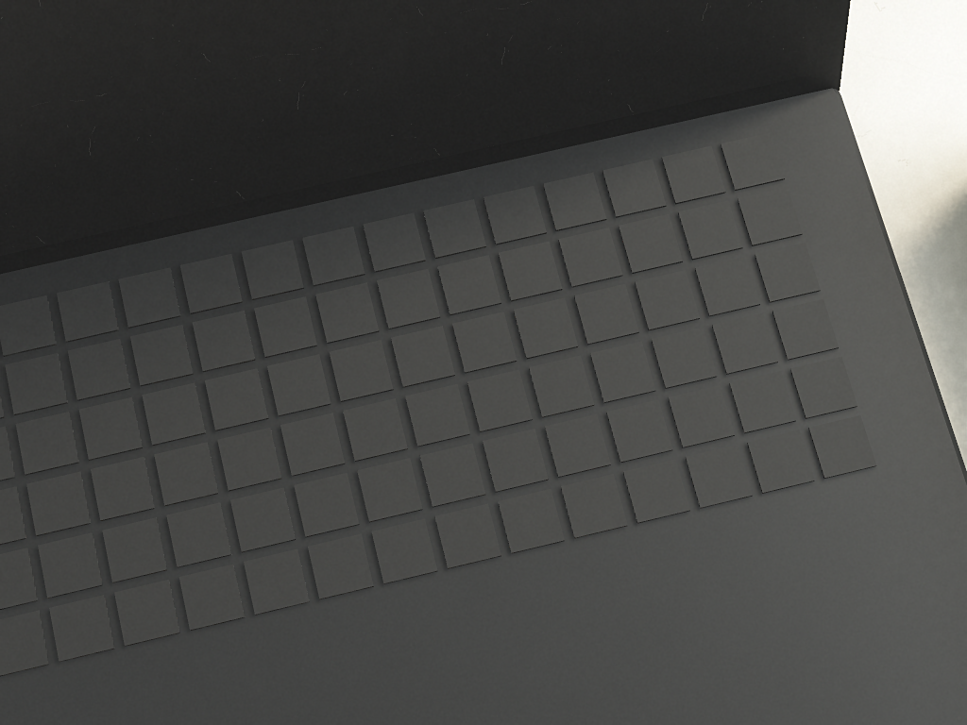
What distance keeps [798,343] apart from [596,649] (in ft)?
0.367

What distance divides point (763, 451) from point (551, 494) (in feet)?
0.211

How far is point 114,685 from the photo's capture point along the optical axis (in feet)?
1.945

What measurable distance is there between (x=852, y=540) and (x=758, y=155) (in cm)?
12.4

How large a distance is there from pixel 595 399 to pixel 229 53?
0.487ft

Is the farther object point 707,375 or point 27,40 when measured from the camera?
point 707,375

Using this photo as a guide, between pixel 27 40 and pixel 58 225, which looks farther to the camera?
pixel 58 225

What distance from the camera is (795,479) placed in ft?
2.010

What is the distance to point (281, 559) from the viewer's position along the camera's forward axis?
0.604 m

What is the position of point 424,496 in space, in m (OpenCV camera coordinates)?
(-0.017, 0.039, 0.611)

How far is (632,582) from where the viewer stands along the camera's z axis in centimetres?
60.3

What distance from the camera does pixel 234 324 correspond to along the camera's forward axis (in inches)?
24.70

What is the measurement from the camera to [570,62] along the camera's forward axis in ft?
2.021

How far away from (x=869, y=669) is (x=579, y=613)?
8.4 centimetres

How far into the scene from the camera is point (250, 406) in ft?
2.031

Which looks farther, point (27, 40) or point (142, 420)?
point (142, 420)

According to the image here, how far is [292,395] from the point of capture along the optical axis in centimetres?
62.0

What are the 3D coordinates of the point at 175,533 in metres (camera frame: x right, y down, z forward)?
(-0.090, 0.050, 0.606)

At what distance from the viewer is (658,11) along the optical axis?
23.90 inches

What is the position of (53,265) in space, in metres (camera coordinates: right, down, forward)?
(-0.131, -0.029, 0.634)

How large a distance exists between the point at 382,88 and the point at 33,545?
0.167 meters
